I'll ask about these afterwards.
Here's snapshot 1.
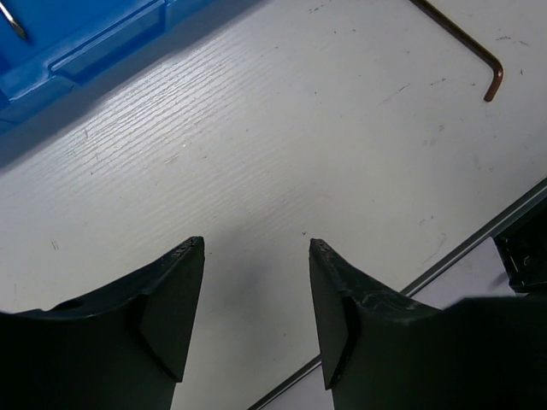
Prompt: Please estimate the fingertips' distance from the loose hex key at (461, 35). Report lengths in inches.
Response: ~11.1 inches

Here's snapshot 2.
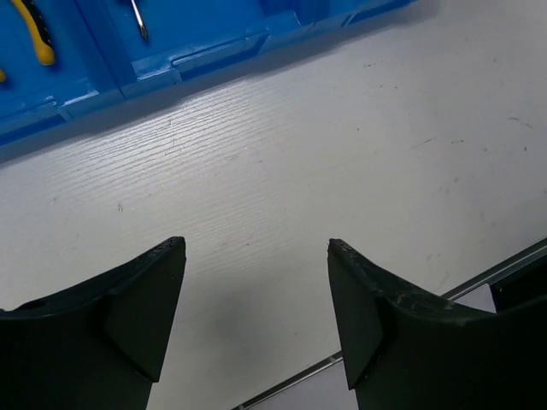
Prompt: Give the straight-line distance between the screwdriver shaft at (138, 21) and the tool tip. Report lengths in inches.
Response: ~8.8 inches

